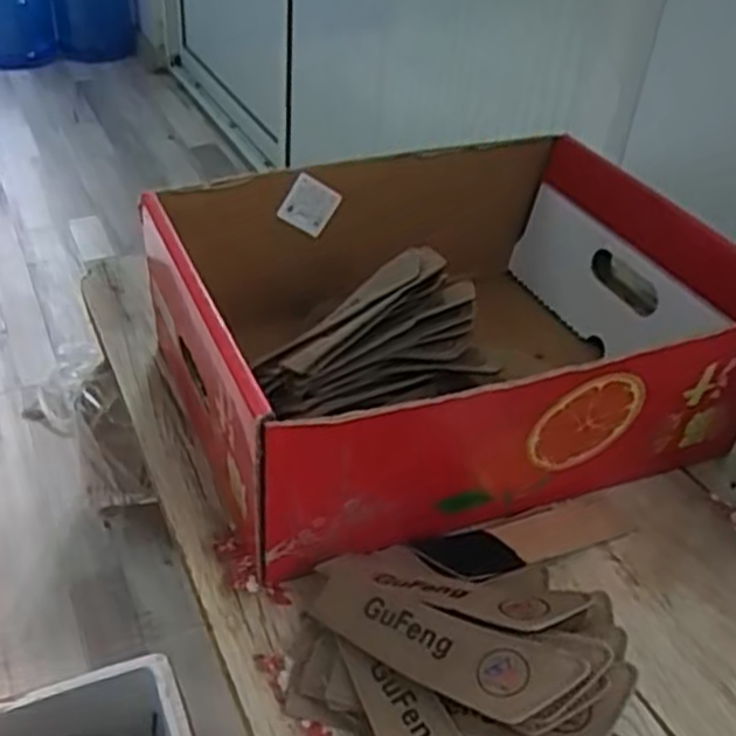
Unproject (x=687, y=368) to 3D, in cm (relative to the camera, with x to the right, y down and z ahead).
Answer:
(20.5, 0.1, 56.9)

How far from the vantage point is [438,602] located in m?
0.470

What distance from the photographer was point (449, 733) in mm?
430

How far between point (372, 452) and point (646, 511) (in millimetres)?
245

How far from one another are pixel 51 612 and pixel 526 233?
83.5 cm

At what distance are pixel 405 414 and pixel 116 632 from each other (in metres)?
0.835

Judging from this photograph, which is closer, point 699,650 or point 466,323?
point 699,650

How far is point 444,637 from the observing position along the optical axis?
44.6 cm

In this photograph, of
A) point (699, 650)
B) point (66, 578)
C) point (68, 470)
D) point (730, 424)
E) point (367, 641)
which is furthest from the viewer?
point (68, 470)

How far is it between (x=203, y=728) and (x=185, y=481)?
0.564m

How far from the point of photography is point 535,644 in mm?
427

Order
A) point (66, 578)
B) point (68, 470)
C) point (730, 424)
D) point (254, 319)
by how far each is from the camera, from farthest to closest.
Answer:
point (68, 470)
point (66, 578)
point (254, 319)
point (730, 424)

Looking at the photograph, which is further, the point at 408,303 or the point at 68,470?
the point at 68,470

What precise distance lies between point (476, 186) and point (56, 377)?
119.1 centimetres

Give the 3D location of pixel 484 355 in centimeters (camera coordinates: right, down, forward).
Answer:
(8.6, -0.9, 64.7)

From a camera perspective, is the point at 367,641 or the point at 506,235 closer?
the point at 367,641

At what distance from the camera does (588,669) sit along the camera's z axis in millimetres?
410

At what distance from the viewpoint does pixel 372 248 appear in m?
0.790

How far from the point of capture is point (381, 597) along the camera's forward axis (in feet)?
1.578

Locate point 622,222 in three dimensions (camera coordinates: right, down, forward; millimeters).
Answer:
(216, -123, 756)

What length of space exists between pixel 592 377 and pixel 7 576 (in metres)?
1.039

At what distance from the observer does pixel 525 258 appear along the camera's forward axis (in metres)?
0.845

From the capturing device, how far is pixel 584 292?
0.779 metres
